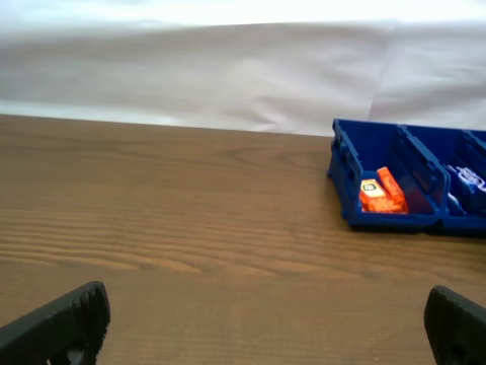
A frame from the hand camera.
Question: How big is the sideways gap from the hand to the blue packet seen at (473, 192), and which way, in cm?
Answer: Right: 24.3 cm

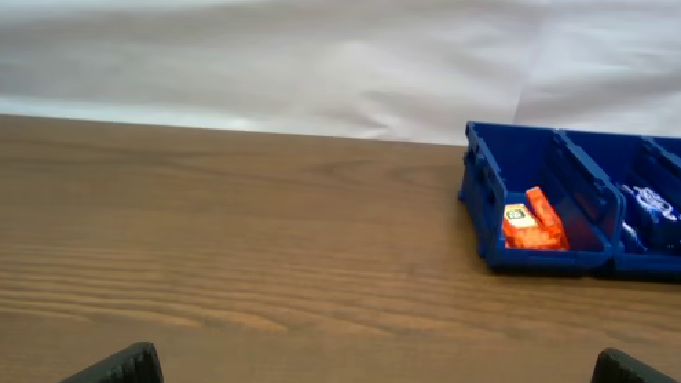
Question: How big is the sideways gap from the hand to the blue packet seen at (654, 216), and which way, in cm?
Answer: Right: 24.3 cm

